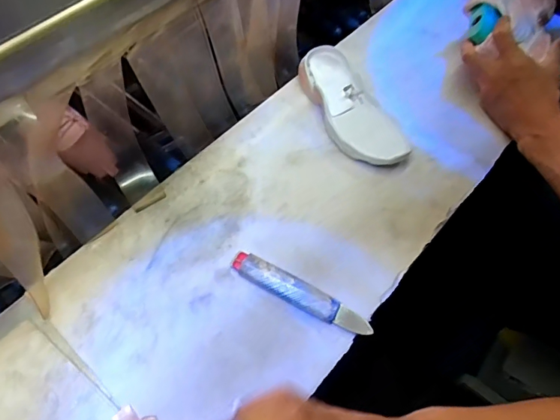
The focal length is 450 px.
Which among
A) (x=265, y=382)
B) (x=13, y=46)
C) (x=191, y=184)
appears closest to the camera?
(x=13, y=46)

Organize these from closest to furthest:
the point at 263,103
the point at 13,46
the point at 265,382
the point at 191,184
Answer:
the point at 13,46 → the point at 265,382 → the point at 191,184 → the point at 263,103

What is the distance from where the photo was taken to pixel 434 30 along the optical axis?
2.297 ft

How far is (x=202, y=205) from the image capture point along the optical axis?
53.9 centimetres

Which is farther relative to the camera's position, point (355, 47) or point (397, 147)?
point (355, 47)

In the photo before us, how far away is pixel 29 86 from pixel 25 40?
0.04 metres

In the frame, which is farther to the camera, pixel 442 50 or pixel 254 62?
pixel 442 50

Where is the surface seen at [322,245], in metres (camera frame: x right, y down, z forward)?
(0.049, 0.042, 0.520)

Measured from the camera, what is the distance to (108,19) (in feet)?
1.23

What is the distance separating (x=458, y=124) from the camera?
618 millimetres

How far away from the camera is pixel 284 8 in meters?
0.57

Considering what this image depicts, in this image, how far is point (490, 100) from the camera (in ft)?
1.92

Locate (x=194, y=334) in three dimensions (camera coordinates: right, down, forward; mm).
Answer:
(-89, 129, 460)

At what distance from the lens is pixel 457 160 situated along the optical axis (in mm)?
591

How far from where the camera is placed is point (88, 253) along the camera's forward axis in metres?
0.51

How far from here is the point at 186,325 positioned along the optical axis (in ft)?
1.53

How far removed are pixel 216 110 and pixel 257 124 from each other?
0.188 ft

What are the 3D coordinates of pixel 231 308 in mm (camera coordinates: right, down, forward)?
(-52, 105, 475)

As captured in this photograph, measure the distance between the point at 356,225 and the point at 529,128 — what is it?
0.788 feet

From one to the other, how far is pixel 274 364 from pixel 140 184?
26.9 cm

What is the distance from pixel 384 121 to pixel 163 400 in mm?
427

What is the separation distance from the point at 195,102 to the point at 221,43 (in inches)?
3.19

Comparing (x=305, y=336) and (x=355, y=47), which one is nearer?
(x=305, y=336)
